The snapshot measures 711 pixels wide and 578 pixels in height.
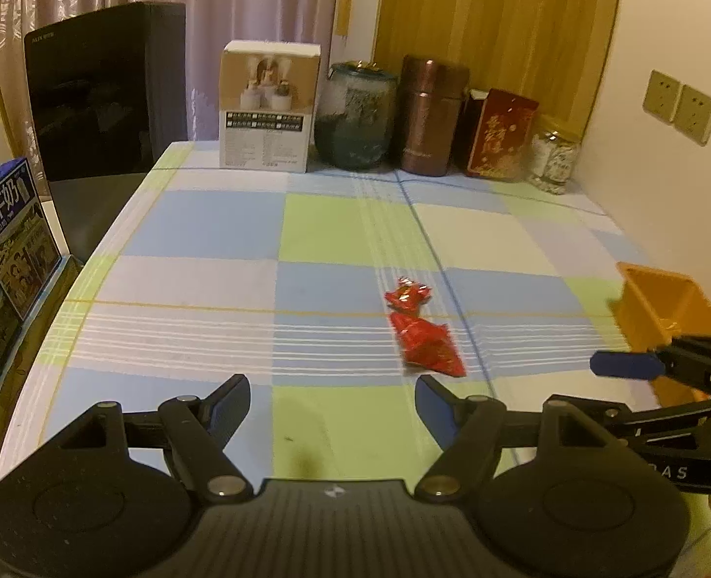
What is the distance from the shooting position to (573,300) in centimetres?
39.0

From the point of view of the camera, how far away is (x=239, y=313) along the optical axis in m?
0.303

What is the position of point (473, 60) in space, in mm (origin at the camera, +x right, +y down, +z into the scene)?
(220, -411, 546)

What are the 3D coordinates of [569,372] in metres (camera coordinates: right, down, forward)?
(0.209, 0.080, 0.305)

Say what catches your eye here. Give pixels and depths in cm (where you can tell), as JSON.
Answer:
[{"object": "orange tray", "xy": [666, 305]}, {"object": "brown canister", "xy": [429, 114], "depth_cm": 52.1}, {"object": "white box", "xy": [269, 107], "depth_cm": 44.9}, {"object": "red tin", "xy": [499, 134], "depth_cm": 55.5}, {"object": "dark chair", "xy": [103, 84], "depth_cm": 51.0}, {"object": "glass jar", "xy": [355, 116]}]

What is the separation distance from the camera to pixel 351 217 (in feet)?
1.474

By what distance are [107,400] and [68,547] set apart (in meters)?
0.232

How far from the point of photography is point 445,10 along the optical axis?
0.479 metres

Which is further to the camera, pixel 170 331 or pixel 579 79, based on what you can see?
pixel 579 79

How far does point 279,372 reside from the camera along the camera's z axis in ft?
0.873

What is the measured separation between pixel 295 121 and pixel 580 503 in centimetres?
51.4

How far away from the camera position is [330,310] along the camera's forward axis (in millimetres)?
324

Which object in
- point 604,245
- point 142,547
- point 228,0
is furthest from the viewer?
point 228,0

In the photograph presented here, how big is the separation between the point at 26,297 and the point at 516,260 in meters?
0.900

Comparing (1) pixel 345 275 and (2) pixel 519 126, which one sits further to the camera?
(2) pixel 519 126

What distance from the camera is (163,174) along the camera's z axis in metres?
0.472

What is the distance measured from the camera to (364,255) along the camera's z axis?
394mm

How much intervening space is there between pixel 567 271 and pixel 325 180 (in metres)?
0.365
